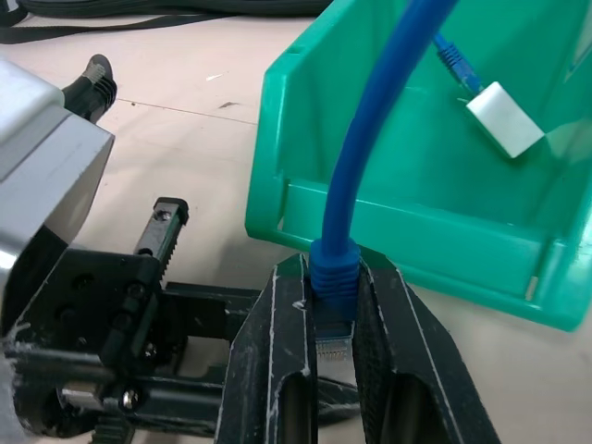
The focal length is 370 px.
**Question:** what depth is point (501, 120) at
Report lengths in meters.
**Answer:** 0.199

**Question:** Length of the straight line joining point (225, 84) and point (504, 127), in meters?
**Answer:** 0.232

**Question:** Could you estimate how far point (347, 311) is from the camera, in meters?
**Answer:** 0.082

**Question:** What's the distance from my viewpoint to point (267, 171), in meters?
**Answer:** 0.133

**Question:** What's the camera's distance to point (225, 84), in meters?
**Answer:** 0.329

